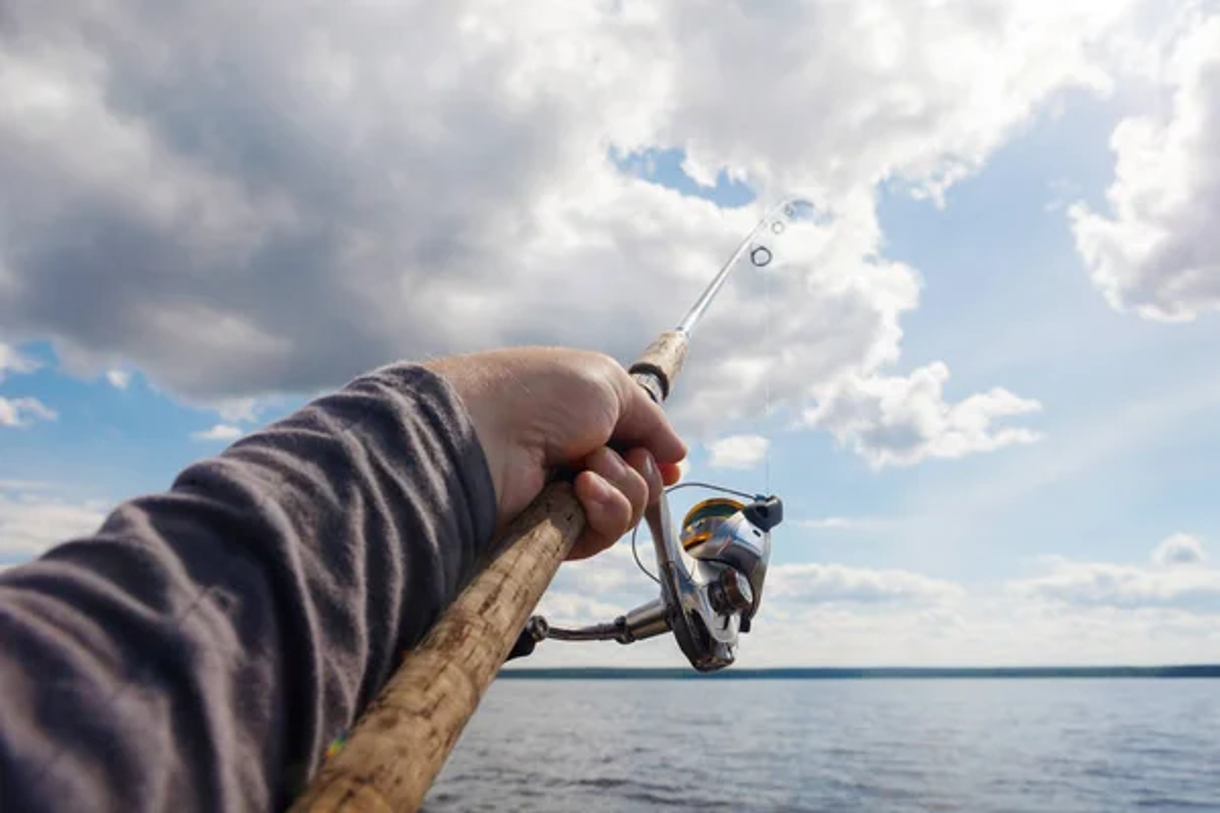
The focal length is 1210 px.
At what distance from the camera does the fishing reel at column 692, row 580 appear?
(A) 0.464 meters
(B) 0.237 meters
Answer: (A)
